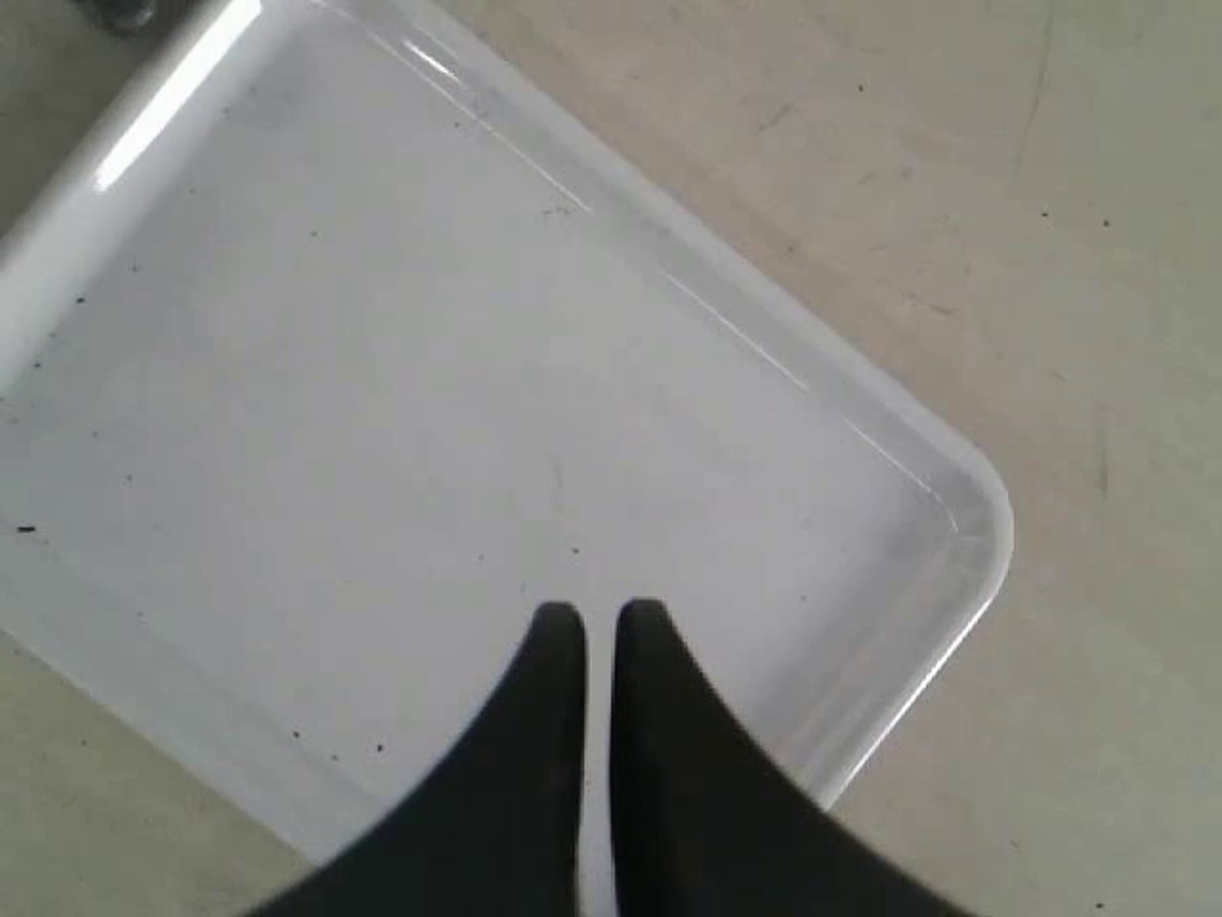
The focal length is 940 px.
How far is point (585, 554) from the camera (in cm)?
25.9
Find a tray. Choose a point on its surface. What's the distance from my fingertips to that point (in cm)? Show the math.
Where the fingertips would meet: pixel (603, 668), depth ≈ 12.0 cm
Tray: pixel (375, 371), depth ≈ 25.6 cm
Forward = object depth − fingertip depth = 25.6 − 12.0 = 13.6 cm
Right of the fingertips ≈ -6.3 cm
Down from the fingertips ≈ -4.5 cm
Straight-line distance = √(forward² + right² + down²) = √(13.6² + (-6.3)² + (-4.5)²) = 15.6 cm
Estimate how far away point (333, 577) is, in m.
0.257
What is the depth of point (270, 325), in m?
0.254
